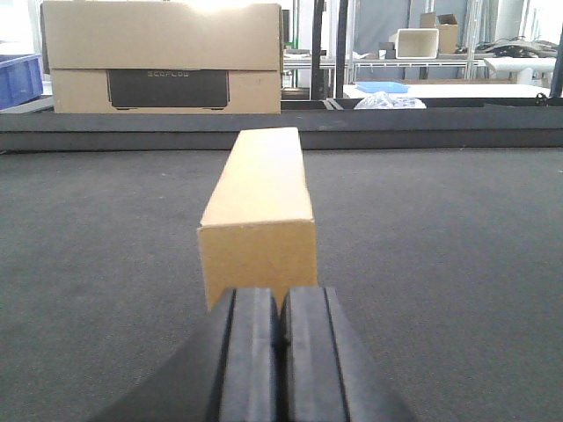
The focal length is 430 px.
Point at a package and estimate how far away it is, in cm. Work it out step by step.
Position in the image: (257, 212)
Edges: (200, 221), (312, 215)
Apparent span = sqrt((312 - 200)**2 + (221 - 215)**2) = 112 px
True span ~ 5.3 cm
Distance = focal length * true span / apparent span = 430 * 5.3 / 112 = 20.3 cm
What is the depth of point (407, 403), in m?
0.292
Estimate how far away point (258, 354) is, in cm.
8.7
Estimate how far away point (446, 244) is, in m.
0.510
